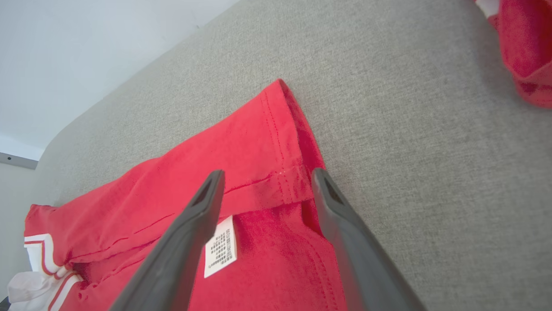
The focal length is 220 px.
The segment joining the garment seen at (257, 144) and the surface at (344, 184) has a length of 2.2 inches.
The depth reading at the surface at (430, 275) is 3.7 inches.
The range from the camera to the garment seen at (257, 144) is 5.3 inches.
